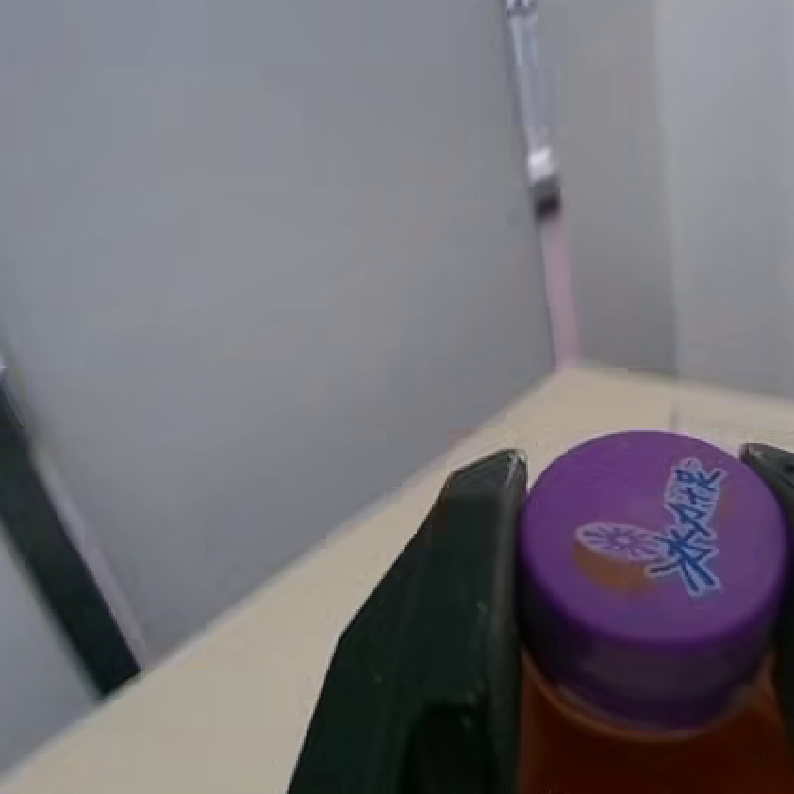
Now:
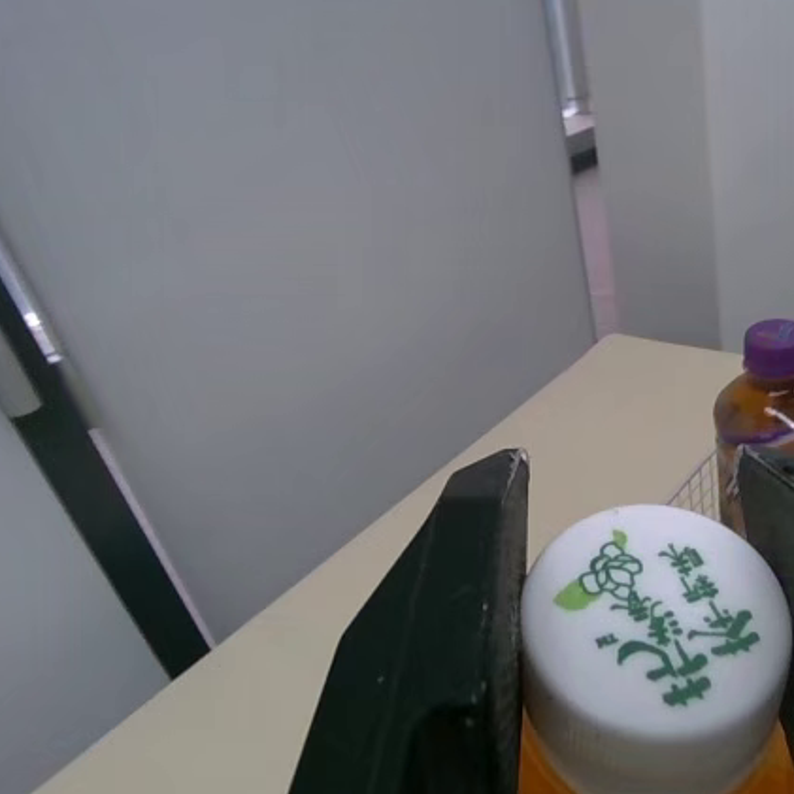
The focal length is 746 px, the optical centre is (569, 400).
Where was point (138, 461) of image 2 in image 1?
[80, 476]
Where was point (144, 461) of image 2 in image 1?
[86, 476]
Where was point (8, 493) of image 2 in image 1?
out of view
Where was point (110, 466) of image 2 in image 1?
[50, 480]
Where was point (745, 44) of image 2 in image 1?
[702, 83]
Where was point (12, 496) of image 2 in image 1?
out of view
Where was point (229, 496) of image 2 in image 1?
[175, 515]
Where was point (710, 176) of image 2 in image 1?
[667, 209]
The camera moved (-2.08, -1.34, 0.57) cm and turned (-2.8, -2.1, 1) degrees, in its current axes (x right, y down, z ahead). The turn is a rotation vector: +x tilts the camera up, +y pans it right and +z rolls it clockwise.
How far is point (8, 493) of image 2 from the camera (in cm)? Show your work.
Same point in image 1: out of view, so can't triangulate
Depth ≈ 59.6 cm
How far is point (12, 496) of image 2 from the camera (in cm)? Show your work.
Same point in image 1: out of view, so can't triangulate
Depth ≈ 59.9 cm
